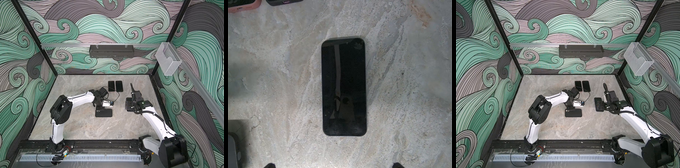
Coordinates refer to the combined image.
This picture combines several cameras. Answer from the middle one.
To fit around the bare black phone near (x=343, y=87), the fingers should spread 7.0 centimeters.
The camera is separated from the bare black phone near (x=343, y=87) by 19.7 centimeters.
